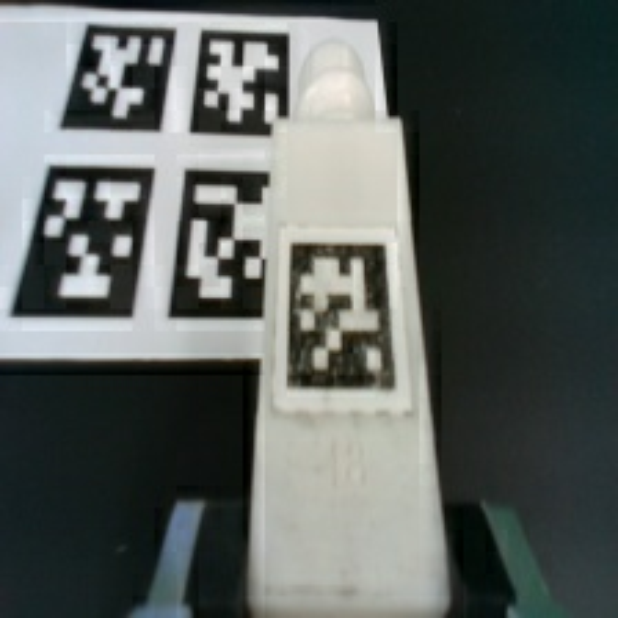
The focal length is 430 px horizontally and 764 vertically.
estimated depth of the spot at pixel column 486, row 453	15.8cm.
the spot at pixel column 464, row 81 distance from viewpoint	23.4cm.
the spot at pixel column 42, row 555 compared to the spot at pixel column 511, row 172, nearer	The spot at pixel column 42, row 555.
the spot at pixel column 255, row 40 z-depth	23.6cm.
viewer distance to the spot at pixel column 59, row 398	15.8cm.
